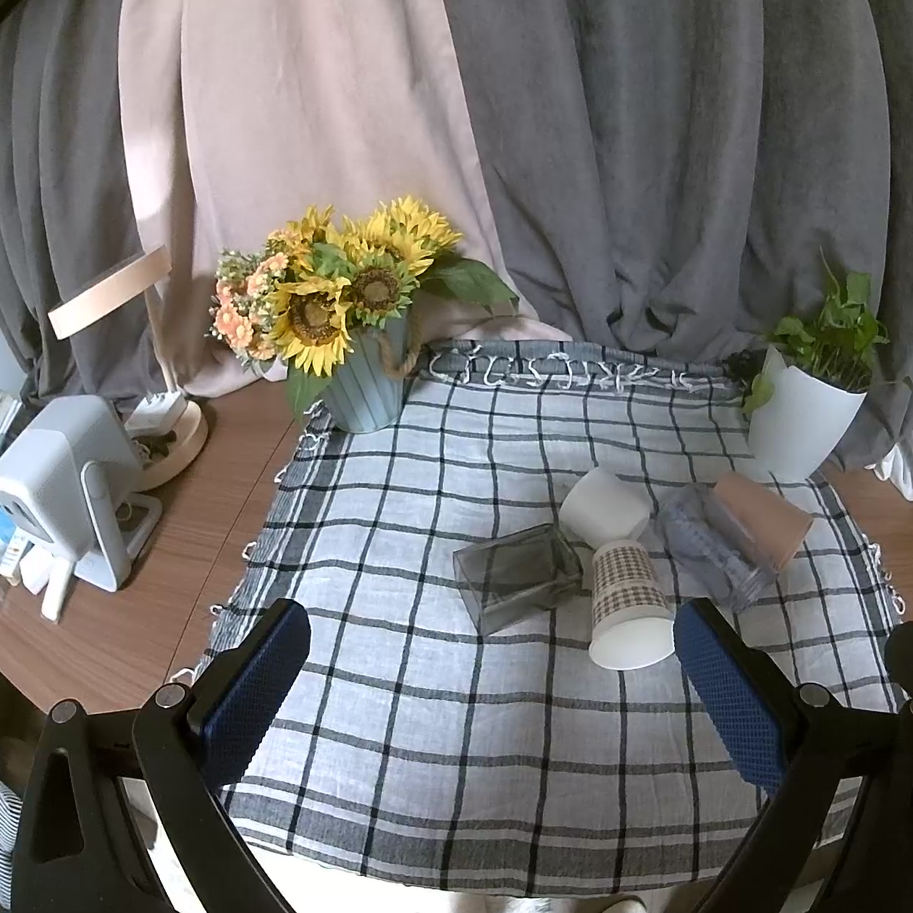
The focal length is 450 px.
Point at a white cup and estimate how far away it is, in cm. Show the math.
Position in the image: (603, 508)
Edge pixels: (574, 486), (637, 536)
Size in the image = √((637 - 574)² + (536 - 486)²) = 80 px
Actual size ≈ 7.3 cm
Distance = focal length × actual size / size in the image = 450 × 7.3 / 80 = 41.1 cm
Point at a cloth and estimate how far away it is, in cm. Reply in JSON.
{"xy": [426, 754], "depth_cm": 28.6}
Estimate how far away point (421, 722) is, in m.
0.30
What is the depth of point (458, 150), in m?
0.46
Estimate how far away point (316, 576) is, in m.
0.40
